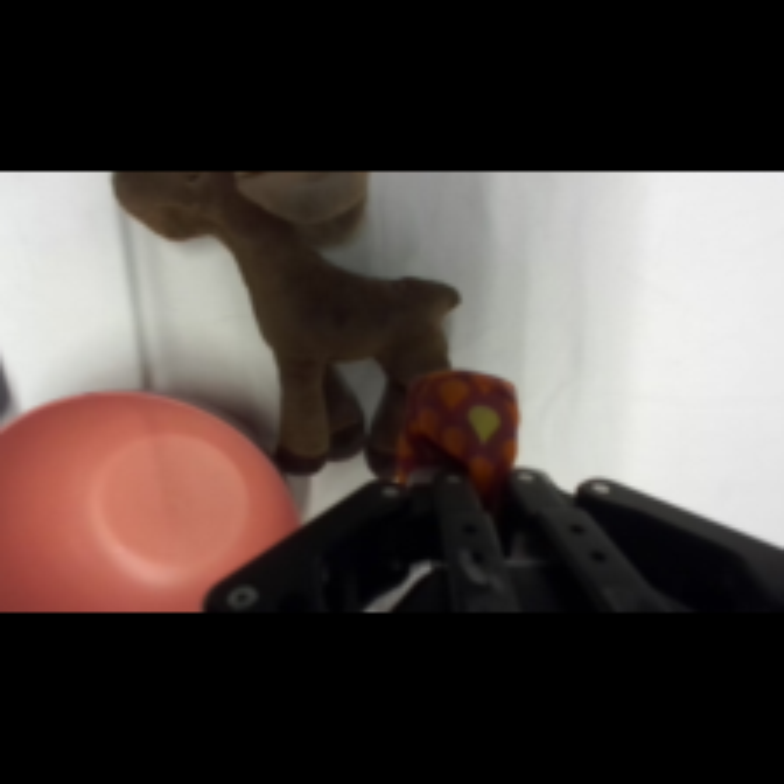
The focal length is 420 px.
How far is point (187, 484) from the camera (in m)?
0.274
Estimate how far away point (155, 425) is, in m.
0.256
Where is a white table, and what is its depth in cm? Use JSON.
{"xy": [666, 334], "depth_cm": 29.1}
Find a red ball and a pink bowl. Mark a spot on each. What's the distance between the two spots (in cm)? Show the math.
Red ball: pixel (460, 428), depth ≈ 13.3 cm
Pink bowl: pixel (131, 509), depth ≈ 27.2 cm
Offset in the image plane ≈ 20.0 cm
Depth offset = 27.2 - 13.3 = 13.9 cm
Total distance = √(offset in the image plane² + depth offset²) = √(20.0² + 13.9²) = 24.4 cm
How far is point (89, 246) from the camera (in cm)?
24.2
